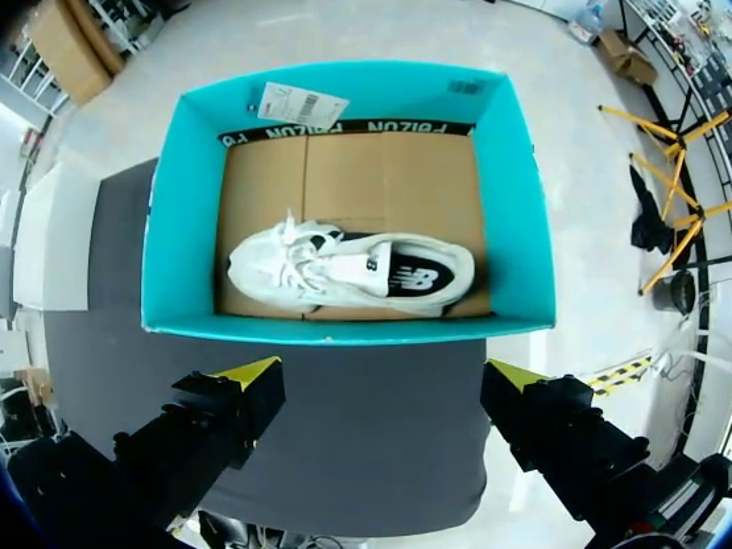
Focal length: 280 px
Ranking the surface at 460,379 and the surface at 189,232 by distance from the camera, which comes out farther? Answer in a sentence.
I'd go with the surface at 460,379.

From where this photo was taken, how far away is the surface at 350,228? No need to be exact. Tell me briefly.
Roughly 15 in from the viewpoint.

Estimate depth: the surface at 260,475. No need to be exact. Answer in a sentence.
It's roughly 14 in from the lens.

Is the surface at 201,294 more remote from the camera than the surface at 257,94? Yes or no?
Yes.

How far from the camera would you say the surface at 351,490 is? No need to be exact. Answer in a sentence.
It's roughly 14 in from the lens.

